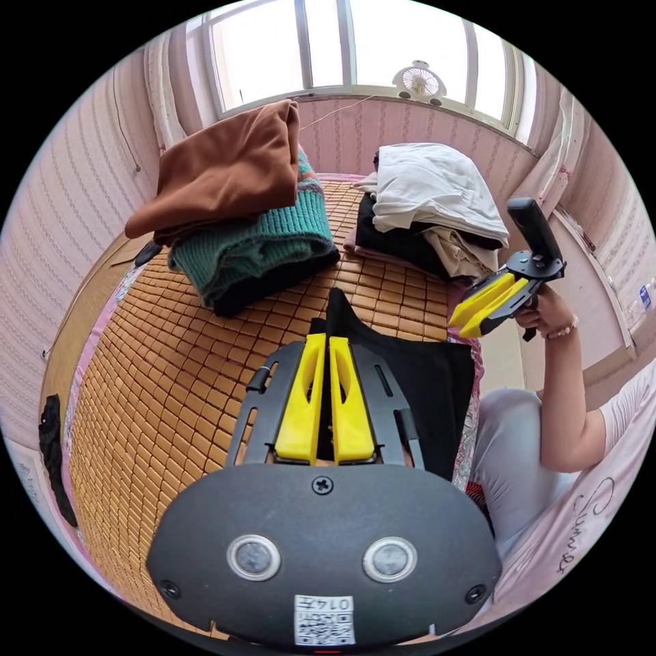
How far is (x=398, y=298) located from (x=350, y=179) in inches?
25.53

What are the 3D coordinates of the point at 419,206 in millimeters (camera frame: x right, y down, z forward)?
(152, -218, 261)

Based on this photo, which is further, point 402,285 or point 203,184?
point 402,285

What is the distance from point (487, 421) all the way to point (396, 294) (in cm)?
31.5

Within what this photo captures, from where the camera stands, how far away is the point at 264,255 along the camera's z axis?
10.10 inches

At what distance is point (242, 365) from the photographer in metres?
0.314

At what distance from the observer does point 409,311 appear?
0.338 m

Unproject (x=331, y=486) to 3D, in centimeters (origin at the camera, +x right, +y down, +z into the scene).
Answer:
(0.0, 4.4, 4.7)

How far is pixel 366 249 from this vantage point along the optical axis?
373mm

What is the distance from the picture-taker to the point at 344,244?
0.397 metres

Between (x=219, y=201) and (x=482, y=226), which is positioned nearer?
(x=219, y=201)

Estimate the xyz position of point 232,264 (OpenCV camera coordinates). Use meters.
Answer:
(-0.159, -0.116, 0.282)

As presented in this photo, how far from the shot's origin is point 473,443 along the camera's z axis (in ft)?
0.711

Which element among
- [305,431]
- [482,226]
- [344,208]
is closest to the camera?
[305,431]

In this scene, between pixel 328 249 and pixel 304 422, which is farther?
pixel 328 249

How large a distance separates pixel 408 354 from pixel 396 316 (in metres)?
0.077

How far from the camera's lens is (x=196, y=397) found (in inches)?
11.42

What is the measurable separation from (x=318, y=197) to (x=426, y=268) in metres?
0.244

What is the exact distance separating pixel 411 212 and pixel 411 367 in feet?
0.856

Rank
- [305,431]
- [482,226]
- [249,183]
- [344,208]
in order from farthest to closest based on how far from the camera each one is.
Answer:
[344,208]
[482,226]
[249,183]
[305,431]

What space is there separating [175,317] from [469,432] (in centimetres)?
62.9

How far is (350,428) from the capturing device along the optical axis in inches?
2.70

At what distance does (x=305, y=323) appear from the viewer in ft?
1.106
